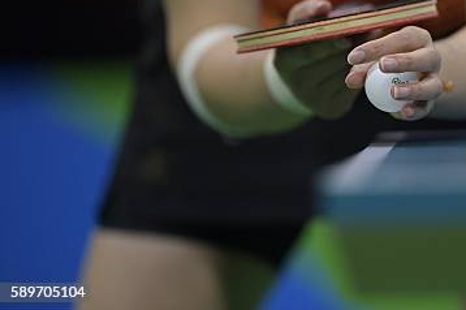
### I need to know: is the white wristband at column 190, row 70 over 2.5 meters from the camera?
no

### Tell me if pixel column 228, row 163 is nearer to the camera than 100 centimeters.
no

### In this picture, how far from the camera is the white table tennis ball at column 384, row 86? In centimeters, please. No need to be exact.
129 centimeters

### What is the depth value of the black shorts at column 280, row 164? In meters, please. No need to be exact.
1.73 meters

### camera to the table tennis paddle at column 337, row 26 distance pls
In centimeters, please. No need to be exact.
130 centimeters

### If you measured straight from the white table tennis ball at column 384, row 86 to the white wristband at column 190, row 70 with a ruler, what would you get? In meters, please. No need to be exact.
0.33 meters

